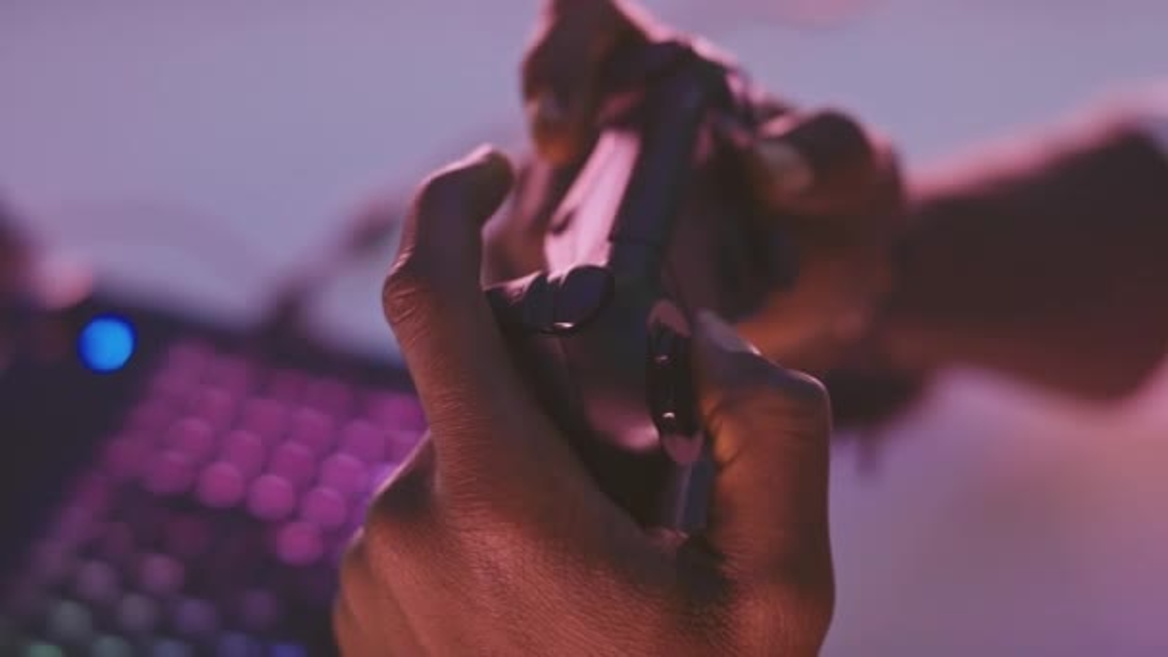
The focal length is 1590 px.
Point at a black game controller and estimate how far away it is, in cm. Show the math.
Position in the image: (627, 300)
Endpoints: (615, 500), (657, 47)
Apparent span = √((657 − 615)² + (500 − 47)²) = 455 px
Physical span ≈ 9.5 cm
Distance from the camera = focal length × physical span ÷ apparent span = 1590 × 9.5 ÷ 455 = 33.2 cm
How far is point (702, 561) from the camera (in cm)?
32.1
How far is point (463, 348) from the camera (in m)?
0.324
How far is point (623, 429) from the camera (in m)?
0.328
